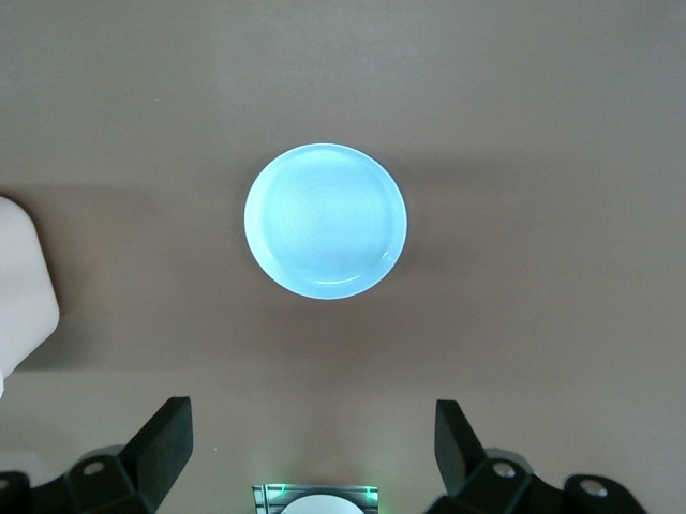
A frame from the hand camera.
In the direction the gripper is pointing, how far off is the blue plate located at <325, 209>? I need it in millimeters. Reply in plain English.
Measured along the approach axis, the fingertips are short of the blue plate located at <325, 209> by 325 mm.

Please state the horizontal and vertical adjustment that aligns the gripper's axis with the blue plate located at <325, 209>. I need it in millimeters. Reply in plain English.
Aligning the claw with the blue plate located at <325, 209> in the gripper's own frame takes 9 mm left and 79 mm up.

